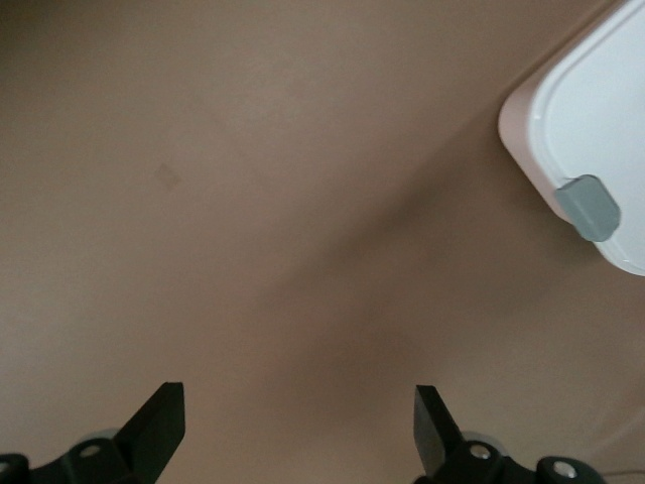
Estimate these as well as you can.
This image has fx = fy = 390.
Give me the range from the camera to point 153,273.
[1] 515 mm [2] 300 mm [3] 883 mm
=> 1
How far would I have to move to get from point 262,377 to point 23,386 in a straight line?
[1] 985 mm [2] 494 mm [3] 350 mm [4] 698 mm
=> 3
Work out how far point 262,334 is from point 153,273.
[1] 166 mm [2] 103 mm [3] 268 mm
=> 1
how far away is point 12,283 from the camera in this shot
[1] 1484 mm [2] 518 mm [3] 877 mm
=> 2
